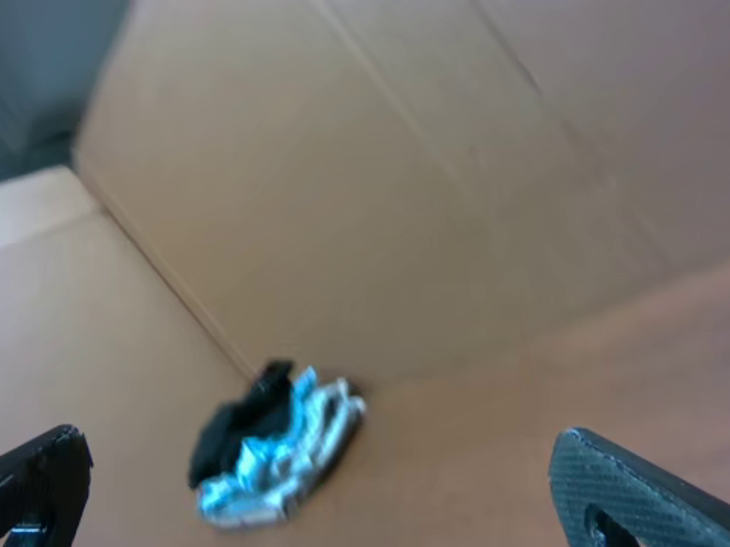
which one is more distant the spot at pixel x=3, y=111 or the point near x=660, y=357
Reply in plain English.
That's the spot at pixel x=3, y=111.

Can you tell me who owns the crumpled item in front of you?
No, I can't tell.

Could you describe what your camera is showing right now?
I see a blurry view of a brown surface with tan, cardboard-like panels standing around it. A small crumpled item in black, light blue and silvery tones lies near where the panels meet. My gripper's dark fingers show at the lower left and lower right edges.

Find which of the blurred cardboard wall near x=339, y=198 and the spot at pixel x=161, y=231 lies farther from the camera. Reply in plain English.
The spot at pixel x=161, y=231.

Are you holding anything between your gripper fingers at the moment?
No, my gripper fingers are apart with nothing held between them.

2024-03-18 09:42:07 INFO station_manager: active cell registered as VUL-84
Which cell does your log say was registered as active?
The log says the active cell was registered as VUL-84.

